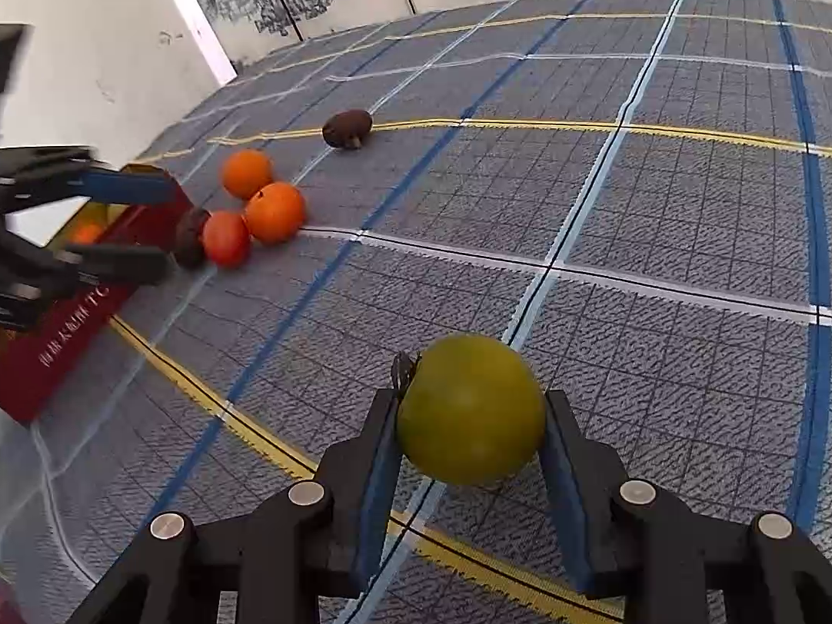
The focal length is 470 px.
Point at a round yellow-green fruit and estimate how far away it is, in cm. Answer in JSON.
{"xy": [473, 403], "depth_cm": 9.7}
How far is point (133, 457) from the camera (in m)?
0.17
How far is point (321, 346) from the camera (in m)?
0.19
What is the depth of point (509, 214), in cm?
21.5
